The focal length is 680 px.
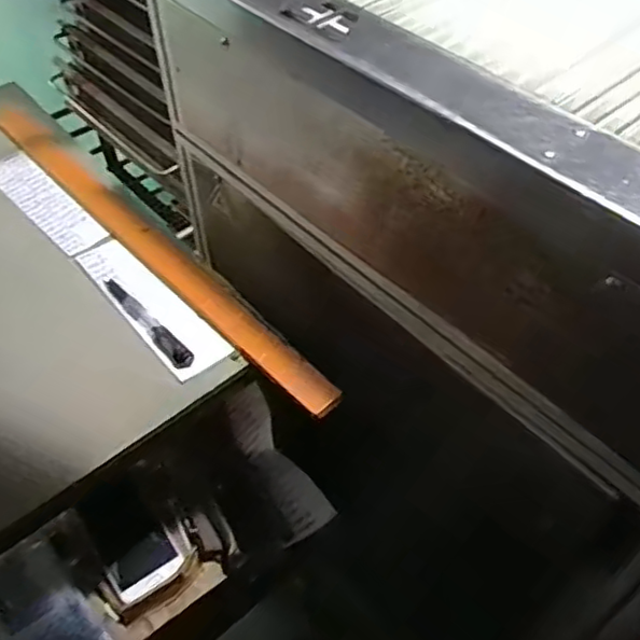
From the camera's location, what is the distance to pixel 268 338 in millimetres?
624

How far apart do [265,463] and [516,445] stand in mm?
305

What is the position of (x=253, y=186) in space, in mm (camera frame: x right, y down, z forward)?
(-62, -125, 638)

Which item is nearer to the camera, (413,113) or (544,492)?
(413,113)

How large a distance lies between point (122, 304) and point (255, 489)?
0.28 m

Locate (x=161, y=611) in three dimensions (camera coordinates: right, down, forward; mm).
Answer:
(-170, 311, 727)

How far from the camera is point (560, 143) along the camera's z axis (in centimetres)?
39.3

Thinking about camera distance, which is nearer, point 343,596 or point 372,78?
point 372,78

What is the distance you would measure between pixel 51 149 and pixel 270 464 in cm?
49.2

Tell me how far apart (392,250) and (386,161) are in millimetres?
75

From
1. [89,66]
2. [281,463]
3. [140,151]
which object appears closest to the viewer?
[281,463]

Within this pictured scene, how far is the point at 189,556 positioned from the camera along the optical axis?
2.375 ft

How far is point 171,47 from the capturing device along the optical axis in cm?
63.9

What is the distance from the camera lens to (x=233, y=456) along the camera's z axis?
80.4cm

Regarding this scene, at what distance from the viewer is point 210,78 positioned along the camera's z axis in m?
0.62

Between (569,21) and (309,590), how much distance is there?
2.769 feet

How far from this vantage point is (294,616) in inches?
40.08

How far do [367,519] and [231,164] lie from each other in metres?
0.64

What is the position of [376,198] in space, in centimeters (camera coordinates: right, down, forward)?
(4.2, -9.1, 51.1)

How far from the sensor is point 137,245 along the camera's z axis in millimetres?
742

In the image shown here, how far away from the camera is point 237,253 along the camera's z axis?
833 mm

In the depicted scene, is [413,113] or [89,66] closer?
[413,113]

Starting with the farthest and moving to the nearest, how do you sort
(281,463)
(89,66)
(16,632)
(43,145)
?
(89,66) → (43,145) → (281,463) → (16,632)
